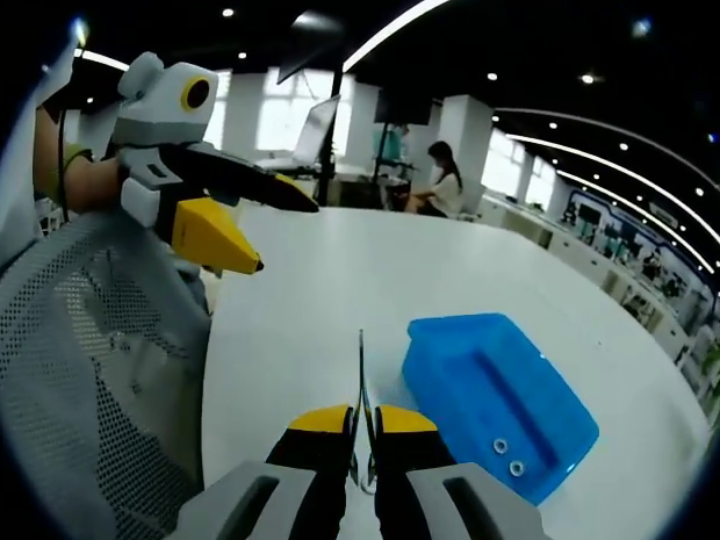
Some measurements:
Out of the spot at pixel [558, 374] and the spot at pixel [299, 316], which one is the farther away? The spot at pixel [299, 316] lies farther out.
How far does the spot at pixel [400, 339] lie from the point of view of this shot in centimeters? 24.8 cm.
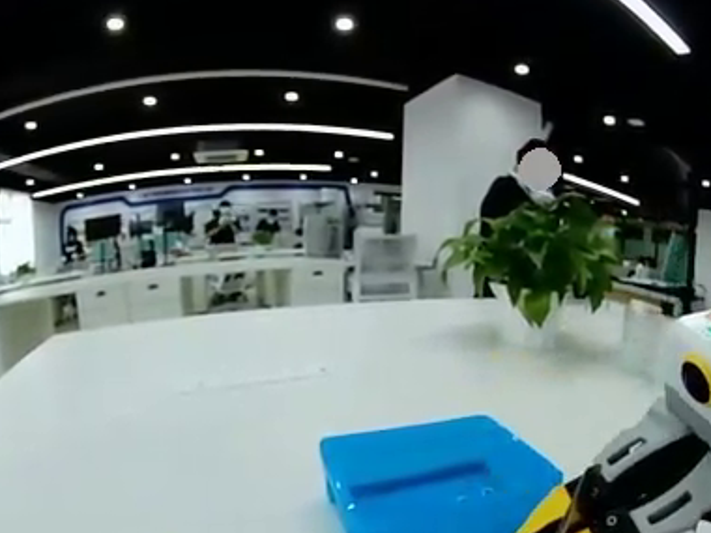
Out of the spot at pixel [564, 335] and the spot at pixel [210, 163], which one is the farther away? The spot at pixel [210, 163] lies farther out.
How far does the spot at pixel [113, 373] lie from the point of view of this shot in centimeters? 59.7 cm.
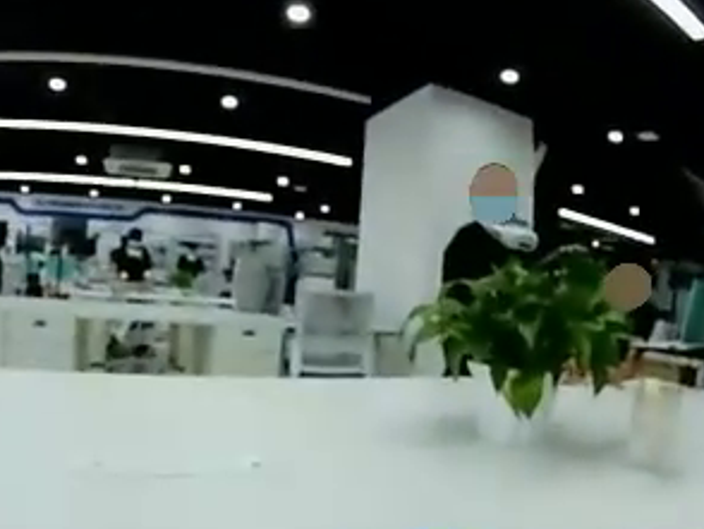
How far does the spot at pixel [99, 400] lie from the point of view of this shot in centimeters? 79.6 cm.
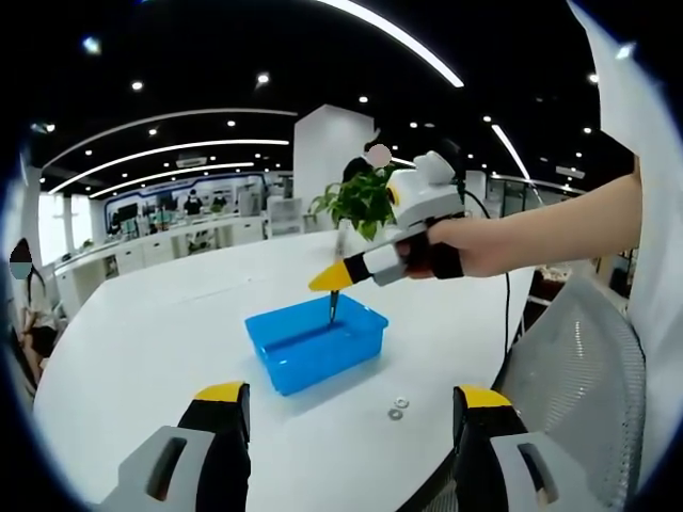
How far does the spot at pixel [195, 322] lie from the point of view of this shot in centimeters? 36.2 cm.
